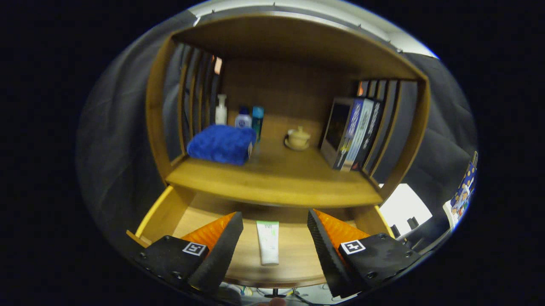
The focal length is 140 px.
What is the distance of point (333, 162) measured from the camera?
40.3cm

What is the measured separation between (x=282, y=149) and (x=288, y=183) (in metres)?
0.210

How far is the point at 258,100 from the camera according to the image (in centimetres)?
48.7

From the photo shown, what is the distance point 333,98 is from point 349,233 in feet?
1.800

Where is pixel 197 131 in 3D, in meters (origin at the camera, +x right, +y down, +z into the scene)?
(-0.240, -0.094, 0.371)

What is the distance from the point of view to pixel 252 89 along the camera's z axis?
463mm

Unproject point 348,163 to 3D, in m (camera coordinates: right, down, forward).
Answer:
(0.224, 0.018, 0.390)

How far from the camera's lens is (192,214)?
0.286 meters

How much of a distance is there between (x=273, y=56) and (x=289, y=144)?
1.235ft

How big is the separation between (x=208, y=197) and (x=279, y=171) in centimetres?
21.8

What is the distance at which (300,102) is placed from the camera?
49.0cm

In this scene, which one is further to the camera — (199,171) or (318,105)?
(318,105)

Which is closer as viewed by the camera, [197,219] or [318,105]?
[197,219]

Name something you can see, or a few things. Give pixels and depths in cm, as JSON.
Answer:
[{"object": "white plastic tube", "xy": [268, 242], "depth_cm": 25.5}, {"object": "pulled-out wooden drawer", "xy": [164, 212], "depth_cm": 20.2}, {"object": "wooden counter", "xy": [276, 178], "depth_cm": 31.9}]

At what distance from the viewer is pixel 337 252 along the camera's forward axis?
0.219ft

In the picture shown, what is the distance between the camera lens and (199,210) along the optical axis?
12.01 inches

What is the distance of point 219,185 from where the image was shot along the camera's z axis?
0.261 meters
